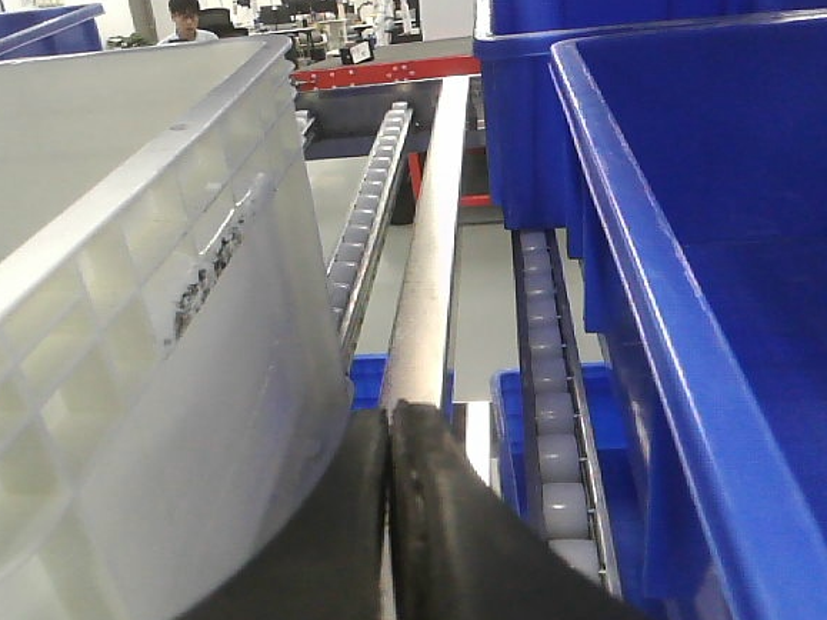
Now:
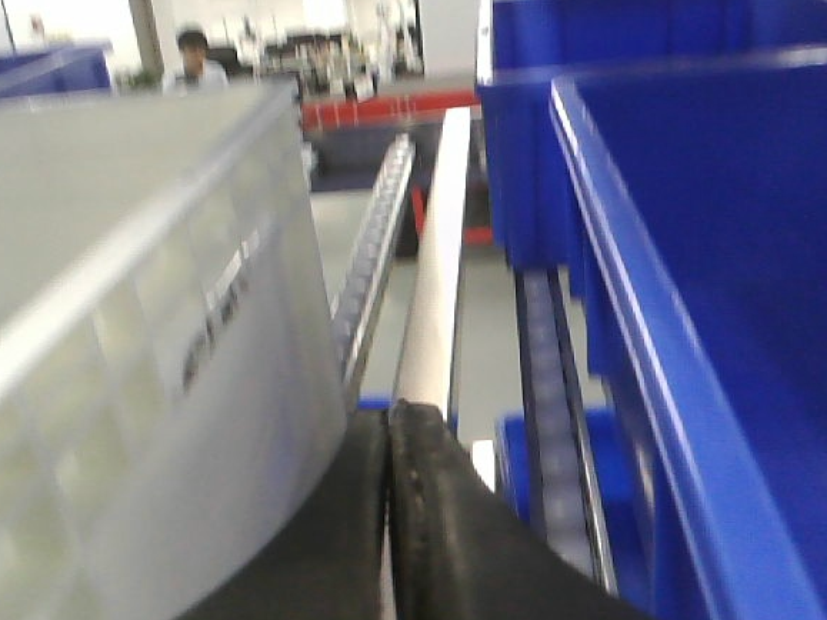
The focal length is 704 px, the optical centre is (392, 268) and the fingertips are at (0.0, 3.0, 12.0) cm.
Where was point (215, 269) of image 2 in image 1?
[207, 221]
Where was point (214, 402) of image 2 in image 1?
[208, 349]
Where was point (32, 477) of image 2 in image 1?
[18, 417]
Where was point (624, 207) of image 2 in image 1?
[626, 164]
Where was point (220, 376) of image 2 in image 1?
[213, 325]
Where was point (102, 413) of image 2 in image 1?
[90, 356]
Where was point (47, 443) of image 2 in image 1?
[34, 384]
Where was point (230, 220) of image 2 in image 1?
[223, 174]
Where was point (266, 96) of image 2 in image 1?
[259, 47]
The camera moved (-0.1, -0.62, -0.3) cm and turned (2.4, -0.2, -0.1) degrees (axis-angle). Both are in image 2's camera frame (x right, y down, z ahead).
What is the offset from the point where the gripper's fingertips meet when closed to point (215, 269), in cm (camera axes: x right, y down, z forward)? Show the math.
Match in image 1: (207, 221)
Lens distortion: small
Corrected for the turn = (207, 221) rotated by (-2.4, 0.2, 0.1) degrees = (210, 250)
Disparity in y = 250 - 269 = -19 px
Pixels from centre = 250 - 268 = -18 px
Depth = (focal length × move down - pixels from centre × move ahead) / disparity = (704 × (-0.62) - (-18) × (-0.3)) / (-19) = (-436.48 - 5.4) / (-19) = -441.88 / (-19) = 23.3 cm
Right of the camera = (x - centre x) × depth / focal length = (215 - 392) × 23.3 / 704 = -5.9 cm
Down from the camera = (y - centre y) × depth / focal length = (269 - 268) × 23.3 / 704 = 0.0 cm
Offset = (right, down, depth) - fingertips = (-5.9, 0.0, 23.3) - (0.0, 3.0, 12.0) = (-5.9, -3.0, 11.3) cm
Between the fingers? no
